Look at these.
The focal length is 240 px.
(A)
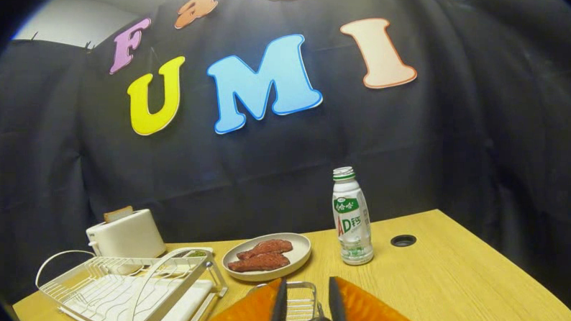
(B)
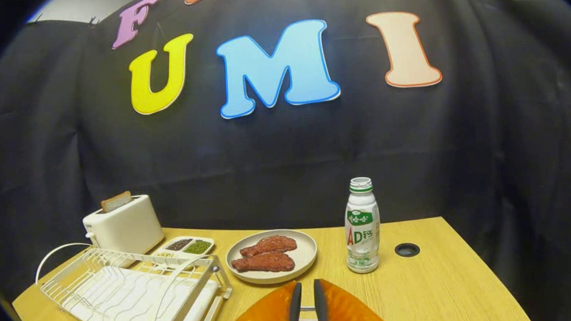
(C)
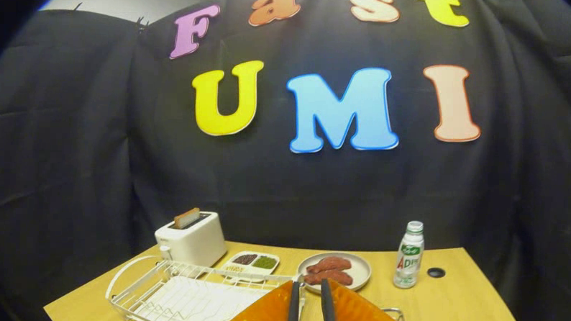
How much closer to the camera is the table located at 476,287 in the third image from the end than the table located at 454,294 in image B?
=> 5.0 cm
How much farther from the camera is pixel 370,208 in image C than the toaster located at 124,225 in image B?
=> 21.2 cm
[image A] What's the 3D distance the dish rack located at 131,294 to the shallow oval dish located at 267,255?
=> 34.1 cm
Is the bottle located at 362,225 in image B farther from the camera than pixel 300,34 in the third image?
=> nope
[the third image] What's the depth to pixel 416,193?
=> 66.0 cm
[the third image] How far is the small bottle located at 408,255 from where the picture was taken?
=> 43.7 cm
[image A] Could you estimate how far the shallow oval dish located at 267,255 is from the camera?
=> 47.1 cm
